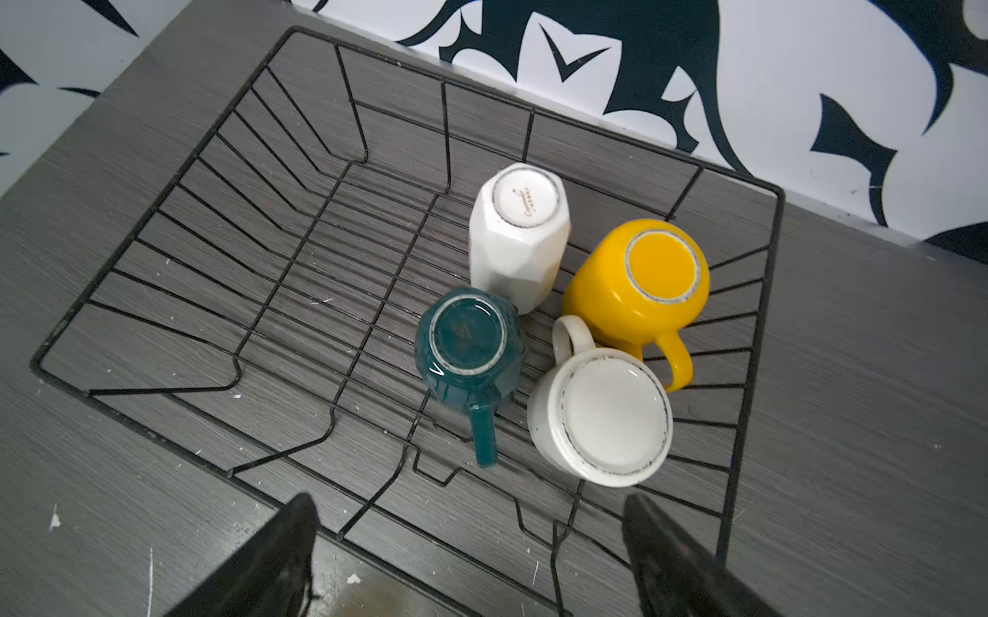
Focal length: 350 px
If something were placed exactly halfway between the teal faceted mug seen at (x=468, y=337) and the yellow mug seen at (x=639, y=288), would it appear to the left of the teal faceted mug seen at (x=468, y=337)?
no
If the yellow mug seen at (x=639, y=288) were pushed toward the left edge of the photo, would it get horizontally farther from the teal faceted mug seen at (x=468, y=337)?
no
